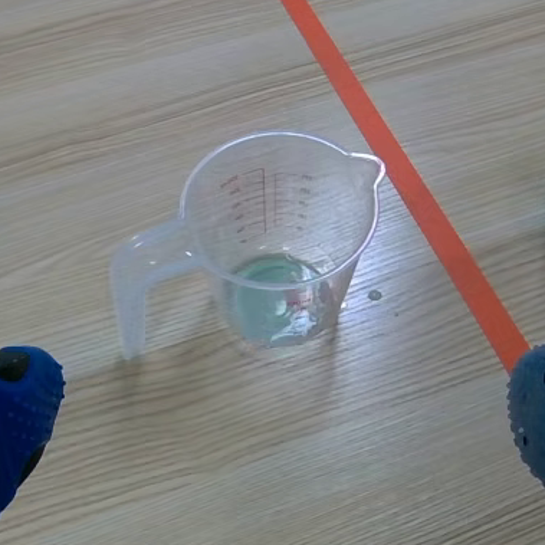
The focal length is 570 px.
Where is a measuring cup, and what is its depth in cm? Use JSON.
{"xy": [276, 216], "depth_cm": 32.9}
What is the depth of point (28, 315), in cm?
34.6
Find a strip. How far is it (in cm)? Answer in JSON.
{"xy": [506, 341], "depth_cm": 32.4}
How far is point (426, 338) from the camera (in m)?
0.327
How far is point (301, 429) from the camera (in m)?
0.309
